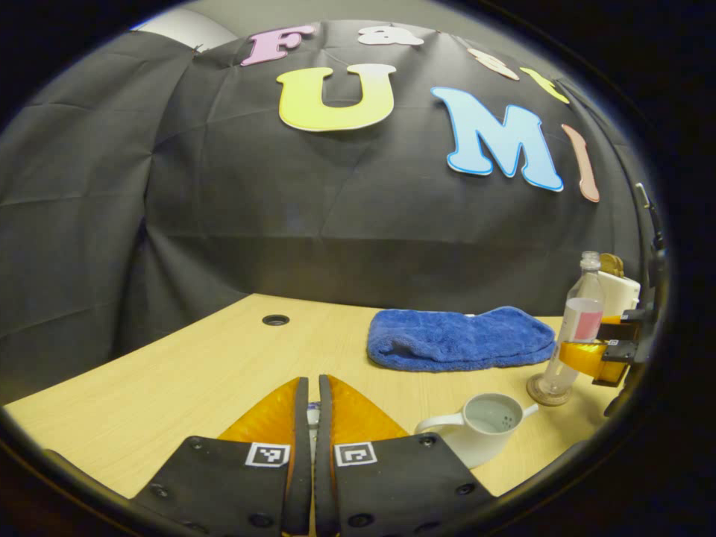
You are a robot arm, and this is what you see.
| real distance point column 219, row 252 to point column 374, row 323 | 19 in |
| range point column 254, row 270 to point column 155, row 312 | 18 in |
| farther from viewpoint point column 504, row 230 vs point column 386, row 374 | point column 504, row 230 |
